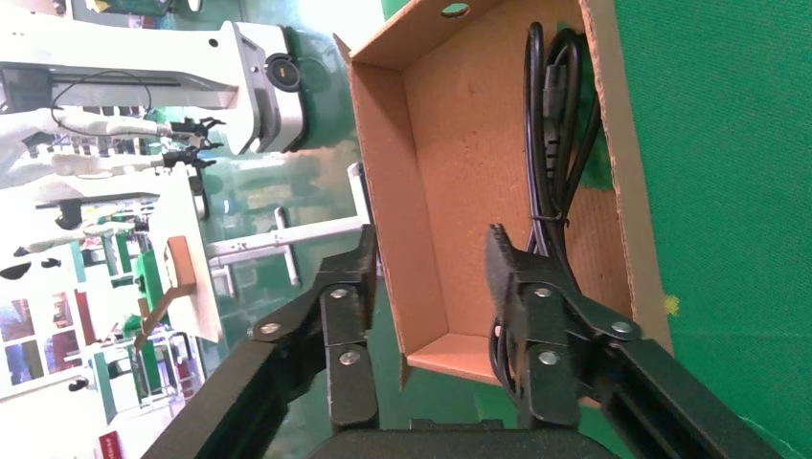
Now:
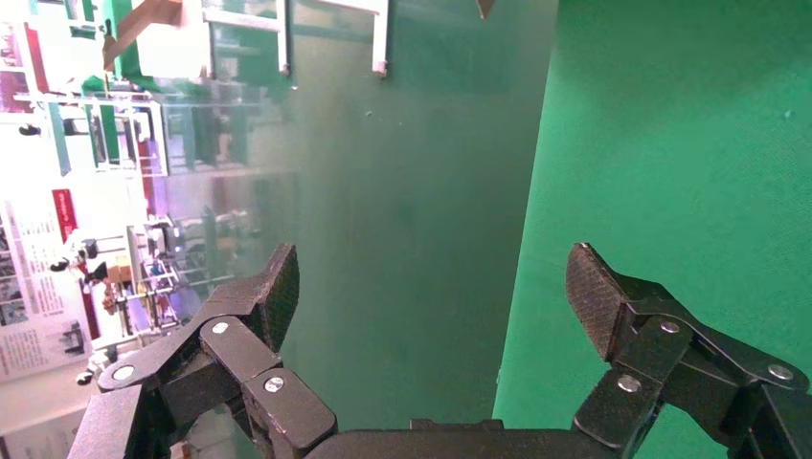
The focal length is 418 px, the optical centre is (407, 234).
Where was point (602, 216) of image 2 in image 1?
out of view
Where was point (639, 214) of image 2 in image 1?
out of view
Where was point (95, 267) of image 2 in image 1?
out of view
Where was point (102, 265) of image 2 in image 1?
out of view
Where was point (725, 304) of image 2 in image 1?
out of view
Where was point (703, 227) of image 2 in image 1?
out of view
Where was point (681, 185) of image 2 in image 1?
out of view
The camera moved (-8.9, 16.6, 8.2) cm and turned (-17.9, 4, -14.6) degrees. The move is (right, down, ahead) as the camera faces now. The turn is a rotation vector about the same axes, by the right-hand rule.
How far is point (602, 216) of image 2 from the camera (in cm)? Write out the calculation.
Match in image 1: out of view, so can't triangulate
Depth: about 29.9 cm
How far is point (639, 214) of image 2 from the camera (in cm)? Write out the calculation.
Match in image 1: out of view, so can't triangulate
Depth: about 28.0 cm
